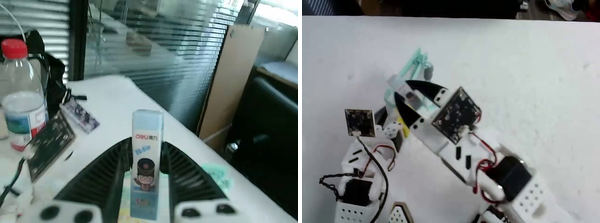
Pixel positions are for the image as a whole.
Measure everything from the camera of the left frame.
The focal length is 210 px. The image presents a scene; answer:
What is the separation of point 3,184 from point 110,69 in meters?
0.530

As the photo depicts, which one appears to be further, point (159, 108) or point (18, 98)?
point (159, 108)

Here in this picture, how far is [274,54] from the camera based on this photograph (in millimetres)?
1467

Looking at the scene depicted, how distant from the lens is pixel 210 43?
1.076 meters

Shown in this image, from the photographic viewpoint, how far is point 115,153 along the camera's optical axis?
0.117 metres

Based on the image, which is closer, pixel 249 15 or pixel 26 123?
pixel 26 123

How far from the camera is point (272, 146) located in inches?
22.47

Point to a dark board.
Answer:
(49, 136)

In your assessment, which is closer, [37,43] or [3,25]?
[37,43]

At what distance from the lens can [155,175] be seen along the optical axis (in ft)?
0.428

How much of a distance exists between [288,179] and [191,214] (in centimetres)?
61.1

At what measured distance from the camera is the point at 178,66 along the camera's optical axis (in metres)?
1.023

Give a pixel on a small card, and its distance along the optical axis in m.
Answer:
(79,116), 0.521 m

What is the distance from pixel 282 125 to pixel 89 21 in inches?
24.21

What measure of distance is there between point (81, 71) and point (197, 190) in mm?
676

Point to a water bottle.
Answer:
[13,106]

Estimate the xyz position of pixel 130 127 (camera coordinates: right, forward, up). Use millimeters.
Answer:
(-63, 565, -43)

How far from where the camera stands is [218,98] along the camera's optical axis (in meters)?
1.169

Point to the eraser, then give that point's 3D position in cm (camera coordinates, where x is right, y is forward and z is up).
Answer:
(146,125), at (-0.4, 12.5, -0.8)

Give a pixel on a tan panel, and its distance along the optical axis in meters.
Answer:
[235,79], 1.213 meters

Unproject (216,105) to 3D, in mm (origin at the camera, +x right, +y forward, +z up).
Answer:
(358, 1196, 34)

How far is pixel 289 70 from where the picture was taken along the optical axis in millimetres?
1469
